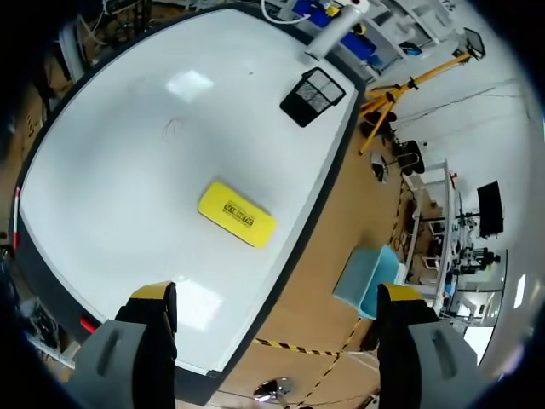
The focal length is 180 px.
The flat yellow rectangular eraser: how wide? Round it. -> 5 cm
Can you estimate how long the flat yellow rectangular eraser is? Round it. -> 11 cm
Give me the range from the camera to the flat yellow rectangular eraser. Round it. -> 24 cm
